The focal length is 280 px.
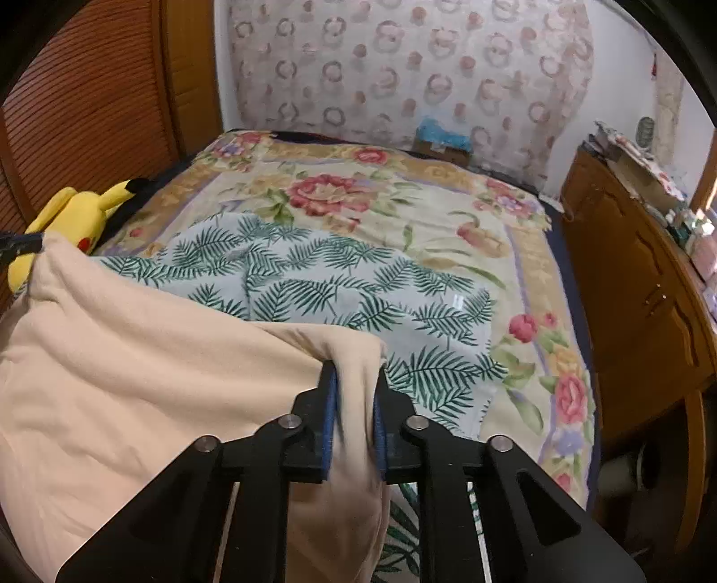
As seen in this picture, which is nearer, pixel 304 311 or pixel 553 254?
pixel 304 311

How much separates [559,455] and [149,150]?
153.7 cm

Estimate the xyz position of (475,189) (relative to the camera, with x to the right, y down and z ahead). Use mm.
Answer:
(446, -384, 865)

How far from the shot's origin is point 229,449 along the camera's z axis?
0.215 feet

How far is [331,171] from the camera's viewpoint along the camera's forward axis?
88.3 centimetres

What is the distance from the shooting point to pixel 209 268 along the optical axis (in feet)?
1.636

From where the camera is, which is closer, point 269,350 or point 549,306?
point 269,350

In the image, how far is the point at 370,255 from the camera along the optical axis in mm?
605

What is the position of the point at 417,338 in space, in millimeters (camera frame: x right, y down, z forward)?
(100, 62, 405)

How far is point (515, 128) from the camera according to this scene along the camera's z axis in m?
1.176

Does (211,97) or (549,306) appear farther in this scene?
(211,97)

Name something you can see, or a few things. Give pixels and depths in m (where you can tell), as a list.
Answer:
- fern-print cloth (336, 287): 0.457 m
- peach garment (135, 359)
- floral blanket (403, 202): 0.789 m

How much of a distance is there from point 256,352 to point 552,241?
0.977m

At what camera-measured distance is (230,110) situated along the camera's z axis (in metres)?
1.580

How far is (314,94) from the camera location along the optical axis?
1407 mm

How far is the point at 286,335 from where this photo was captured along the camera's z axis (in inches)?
5.25

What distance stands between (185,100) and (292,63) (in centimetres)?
70.2

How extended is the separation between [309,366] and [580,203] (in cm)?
179.1
